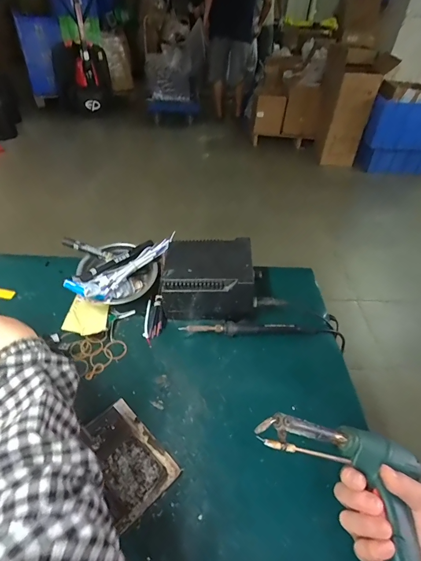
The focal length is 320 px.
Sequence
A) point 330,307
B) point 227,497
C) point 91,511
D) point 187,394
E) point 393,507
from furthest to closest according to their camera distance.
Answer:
point 330,307, point 187,394, point 227,497, point 393,507, point 91,511

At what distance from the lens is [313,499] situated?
366 mm

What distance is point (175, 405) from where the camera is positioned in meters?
0.428

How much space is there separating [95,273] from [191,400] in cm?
24.1

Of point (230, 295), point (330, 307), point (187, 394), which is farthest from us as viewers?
point (330, 307)

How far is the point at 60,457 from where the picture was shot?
9.31 inches

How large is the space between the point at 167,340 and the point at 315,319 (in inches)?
9.47

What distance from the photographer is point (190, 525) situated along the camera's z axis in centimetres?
33.7

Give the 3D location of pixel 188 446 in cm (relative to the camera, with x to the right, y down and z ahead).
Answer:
(-2.7, 20.0, 39.0)

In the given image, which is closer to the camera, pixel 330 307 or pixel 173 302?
pixel 173 302

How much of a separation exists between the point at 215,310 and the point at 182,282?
0.074 metres

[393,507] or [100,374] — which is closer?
[393,507]

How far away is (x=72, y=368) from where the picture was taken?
32.3 centimetres

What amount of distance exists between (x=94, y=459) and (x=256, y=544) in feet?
0.690

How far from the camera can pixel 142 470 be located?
353 mm

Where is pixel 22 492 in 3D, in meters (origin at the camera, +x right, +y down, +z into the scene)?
(-0.116, 0.131, 0.200)

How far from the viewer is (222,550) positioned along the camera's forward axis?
325mm

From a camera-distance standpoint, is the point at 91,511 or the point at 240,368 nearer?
the point at 91,511

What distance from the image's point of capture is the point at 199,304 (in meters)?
0.502

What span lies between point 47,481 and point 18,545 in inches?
1.40

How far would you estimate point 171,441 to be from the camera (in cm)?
39.3

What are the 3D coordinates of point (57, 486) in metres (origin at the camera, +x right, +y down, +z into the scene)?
(-0.101, 0.136, 0.215)

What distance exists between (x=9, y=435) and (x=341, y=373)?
432 millimetres
